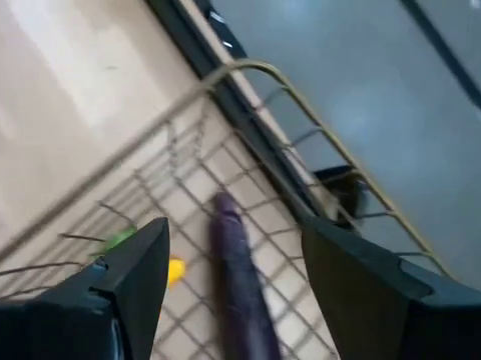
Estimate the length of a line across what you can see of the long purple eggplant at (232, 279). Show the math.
True size ≈ 3.3 cm
Opposite edges: (215, 285), (257, 273)
Apparent size = √((257 − 215)² + (285 − 273)²) = 44 px
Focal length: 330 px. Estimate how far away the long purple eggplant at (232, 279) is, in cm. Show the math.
Depth = focal length × true size / apparent size = 330 × 3.3 / 44 = 24.8 cm
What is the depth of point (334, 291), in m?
0.08
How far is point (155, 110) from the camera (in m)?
0.28
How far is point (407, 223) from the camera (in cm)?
16.4
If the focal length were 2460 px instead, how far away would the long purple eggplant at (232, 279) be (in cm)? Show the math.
Depth = focal length × true size / apparent size = 2460 × 3.3 / 44 = 184.5 cm
